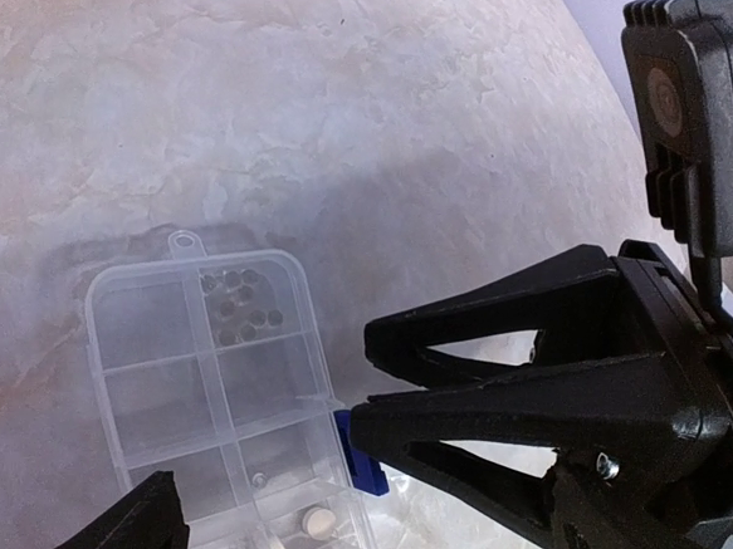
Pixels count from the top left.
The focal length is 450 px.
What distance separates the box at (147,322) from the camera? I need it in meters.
Close to 0.123 m.
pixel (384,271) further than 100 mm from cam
Yes.
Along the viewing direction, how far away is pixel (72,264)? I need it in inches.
Depth: 4.4 in.
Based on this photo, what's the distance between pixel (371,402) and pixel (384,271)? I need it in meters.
Around 0.079 m.
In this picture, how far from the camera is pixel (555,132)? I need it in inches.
The camera is 12.1 in from pixel (555,132).
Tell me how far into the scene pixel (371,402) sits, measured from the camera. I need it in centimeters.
Maybe 10.7 cm.
